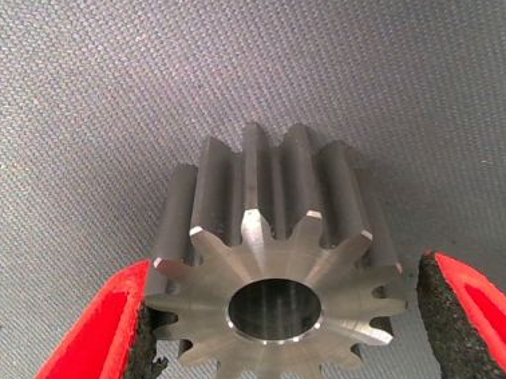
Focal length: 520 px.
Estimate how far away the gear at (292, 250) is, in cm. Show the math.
Actual span ≈ 4.0 cm
Opposite edges: (147, 299), (383, 220)
Span in the image = √((383 - 147)² + (299 - 220)²) = 249 px
Distance = focal length × actual span / span in the image = 520 × 4.0 / 249 = 8.4 cm
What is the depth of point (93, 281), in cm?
11.5
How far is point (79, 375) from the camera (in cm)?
6.8
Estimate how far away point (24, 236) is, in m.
0.11
